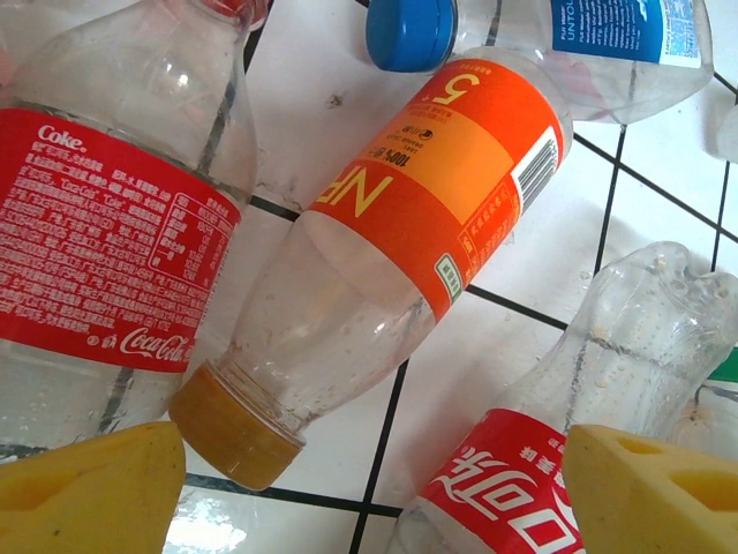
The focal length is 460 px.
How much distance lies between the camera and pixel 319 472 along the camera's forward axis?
0.175 meters

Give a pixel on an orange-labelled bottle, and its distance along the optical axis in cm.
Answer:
[427,173], 13.4 cm

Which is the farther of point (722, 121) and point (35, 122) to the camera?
point (722, 121)

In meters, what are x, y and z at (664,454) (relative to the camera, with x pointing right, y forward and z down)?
(0.050, 0.076, 0.029)

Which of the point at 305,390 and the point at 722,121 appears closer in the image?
the point at 305,390

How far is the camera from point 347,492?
0.587 ft

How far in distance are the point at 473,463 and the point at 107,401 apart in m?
0.124

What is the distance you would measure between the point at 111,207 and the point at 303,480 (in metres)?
0.123

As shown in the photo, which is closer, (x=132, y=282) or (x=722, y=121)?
(x=132, y=282)

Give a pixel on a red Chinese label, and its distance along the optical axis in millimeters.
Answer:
[542, 485], 151 millimeters

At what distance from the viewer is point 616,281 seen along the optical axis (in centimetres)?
24.9

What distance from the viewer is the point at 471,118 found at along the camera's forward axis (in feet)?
0.460

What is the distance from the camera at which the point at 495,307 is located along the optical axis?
0.701 ft

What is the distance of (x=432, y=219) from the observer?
0.132m

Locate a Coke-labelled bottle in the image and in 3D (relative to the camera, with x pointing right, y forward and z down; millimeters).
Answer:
[110, 231], at (-54, 95, -10)

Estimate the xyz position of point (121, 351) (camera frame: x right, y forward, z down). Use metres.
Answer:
(-0.053, 0.098, 0.015)

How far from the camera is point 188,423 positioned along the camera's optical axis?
125 millimetres

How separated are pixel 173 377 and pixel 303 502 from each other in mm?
86

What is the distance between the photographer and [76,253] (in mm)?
92

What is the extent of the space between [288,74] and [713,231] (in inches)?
11.04
